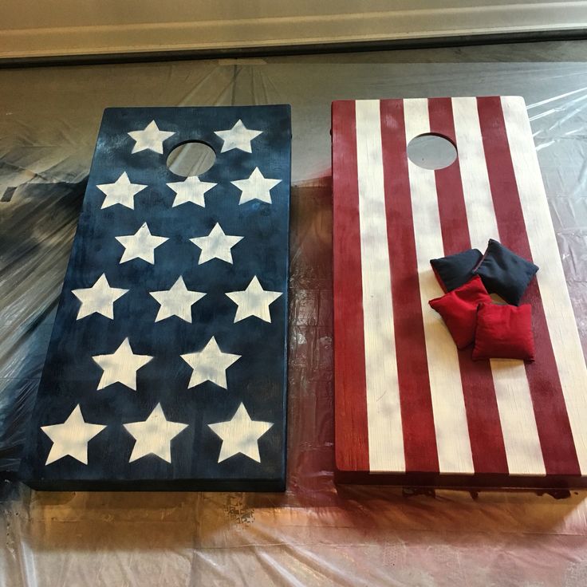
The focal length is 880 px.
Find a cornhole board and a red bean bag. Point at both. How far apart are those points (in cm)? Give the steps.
Cornhole board: pixel (171, 313), depth: about 218.7 cm
Red bean bag: pixel (462, 310), depth: about 206.9 cm
Gap across the image: about 69.8 cm
Depth gap = 218.7 - 206.9 = 11.8 cm
Straight-line distance = sqrt(gap across the image^2 + depth gap^2) = sqrt(69.8^2 + 11.8^2) = 70.8 cm
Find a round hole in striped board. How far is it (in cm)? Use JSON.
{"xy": [431, 151], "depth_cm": 261.1}
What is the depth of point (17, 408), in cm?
225.0
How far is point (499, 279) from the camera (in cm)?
211.7
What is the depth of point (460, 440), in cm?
197.3
